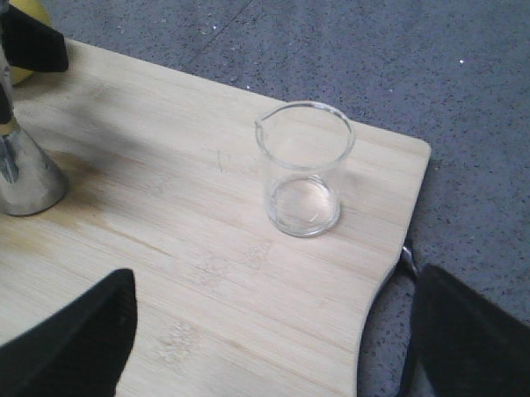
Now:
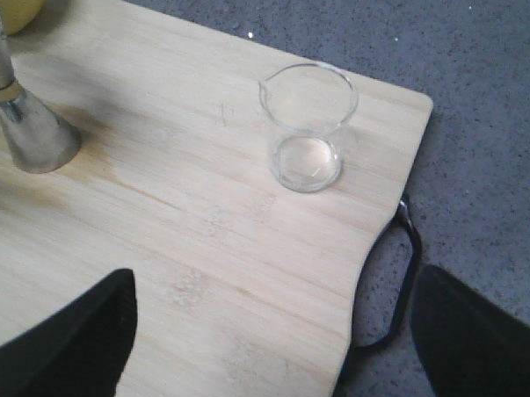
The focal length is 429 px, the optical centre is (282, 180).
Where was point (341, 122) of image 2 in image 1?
[339, 158]
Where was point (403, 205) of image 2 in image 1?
[407, 252]
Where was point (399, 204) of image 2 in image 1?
[402, 249]
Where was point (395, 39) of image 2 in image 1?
[390, 90]
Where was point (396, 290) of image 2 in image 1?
[404, 344]
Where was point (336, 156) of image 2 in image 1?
[334, 200]
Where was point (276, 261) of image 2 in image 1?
[273, 311]
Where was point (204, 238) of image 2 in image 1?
[195, 286]
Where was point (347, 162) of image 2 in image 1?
[346, 206]
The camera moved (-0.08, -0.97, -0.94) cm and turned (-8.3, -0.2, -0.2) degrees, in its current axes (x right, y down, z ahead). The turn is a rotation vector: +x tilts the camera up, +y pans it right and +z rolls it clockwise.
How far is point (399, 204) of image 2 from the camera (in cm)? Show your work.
In image 1: (402, 249)
Lens distortion: small
Without the rotation = (402, 249) rotated by (8.3, 0.2, 0.2) degrees = (402, 187)
Shift in y = 187 - 204 = -17 px
Pixels from centre = 187 - 180 = 7 px
Depth = (focal length × move down - pixels from centre × move ahead) / shift = (429 × (-0.97) - 7 × (-0.94)) / (-17) = (-416.13 - (-6.58)) / (-17) = -409.55 / (-17) = 24.1 cm
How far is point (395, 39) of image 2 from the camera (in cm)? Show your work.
In image 1: (390, 90)
Lens distortion: small
Without the rotation = (390, 90) rotated by (8.3, 0.2, 0.2) degrees = (397, 23)
Shift in y = 23 - 39 = -16 px
Pixels from centre = 23 - 180 = -157 px
Depth = (focal length × move down - pixels from centre × move ahead) / shift = (429 × (-0.97) - (-157) × (-0.94)) / (-16) = (-416.13 - 147.58) / (-16) = -563.71 / (-16) = 35.2 cm
